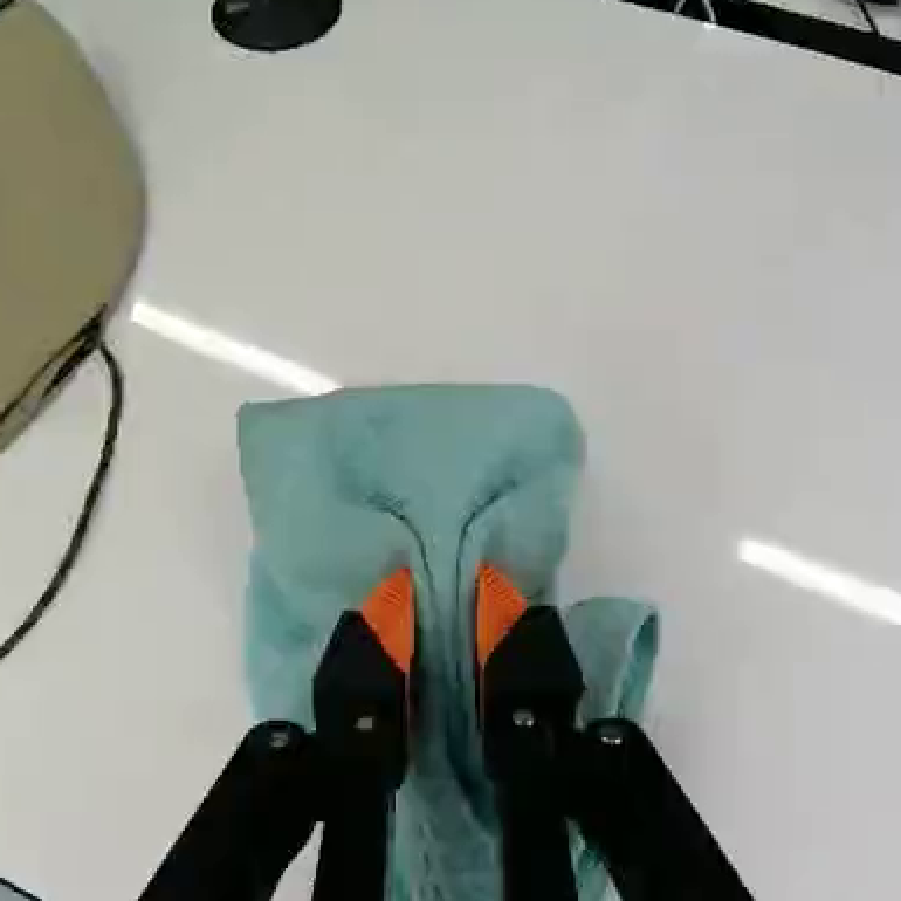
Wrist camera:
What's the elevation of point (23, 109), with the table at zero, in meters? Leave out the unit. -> 0.038
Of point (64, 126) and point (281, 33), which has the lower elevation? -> point (281, 33)
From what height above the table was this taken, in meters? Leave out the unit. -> 0.248
